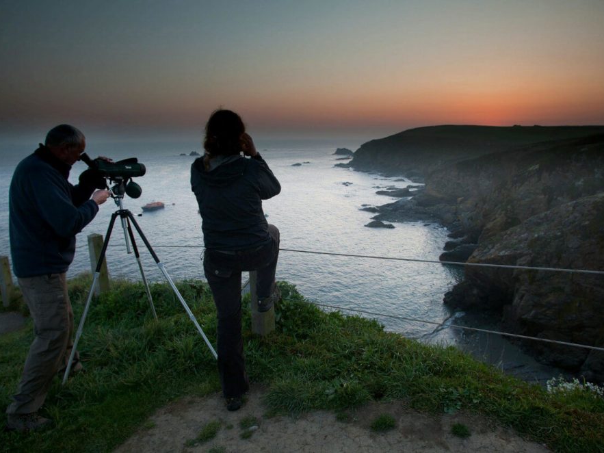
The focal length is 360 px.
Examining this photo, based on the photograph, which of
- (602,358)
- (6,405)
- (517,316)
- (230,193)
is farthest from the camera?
(517,316)

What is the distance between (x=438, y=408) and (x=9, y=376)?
5.24 m

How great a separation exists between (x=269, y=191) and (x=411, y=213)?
47.6 m

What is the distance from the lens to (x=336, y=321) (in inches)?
216

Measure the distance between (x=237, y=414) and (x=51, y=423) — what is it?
1828 mm

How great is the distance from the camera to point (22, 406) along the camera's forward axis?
3493 mm

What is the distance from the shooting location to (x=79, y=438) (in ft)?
11.1

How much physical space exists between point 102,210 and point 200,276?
119 feet

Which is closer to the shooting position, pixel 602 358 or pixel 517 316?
pixel 602 358

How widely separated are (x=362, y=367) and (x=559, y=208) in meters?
19.6

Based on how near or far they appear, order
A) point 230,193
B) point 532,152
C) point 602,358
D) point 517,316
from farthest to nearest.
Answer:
point 532,152 > point 517,316 > point 602,358 > point 230,193

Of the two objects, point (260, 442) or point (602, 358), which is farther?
point (602, 358)

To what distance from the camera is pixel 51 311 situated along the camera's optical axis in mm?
3502

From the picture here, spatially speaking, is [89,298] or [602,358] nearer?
[89,298]

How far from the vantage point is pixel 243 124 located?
318 centimetres

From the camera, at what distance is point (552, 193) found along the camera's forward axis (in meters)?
27.2

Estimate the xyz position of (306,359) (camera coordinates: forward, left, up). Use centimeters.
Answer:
(430, -5, -157)

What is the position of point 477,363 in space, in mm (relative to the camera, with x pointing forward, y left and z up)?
(4418, -2112, -1643)

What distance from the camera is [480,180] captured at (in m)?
51.2

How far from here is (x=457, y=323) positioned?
2035 cm

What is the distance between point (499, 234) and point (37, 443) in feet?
83.2

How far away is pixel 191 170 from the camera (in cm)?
321

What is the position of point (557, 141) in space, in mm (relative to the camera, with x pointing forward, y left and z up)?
(47556, -32956, 10880)
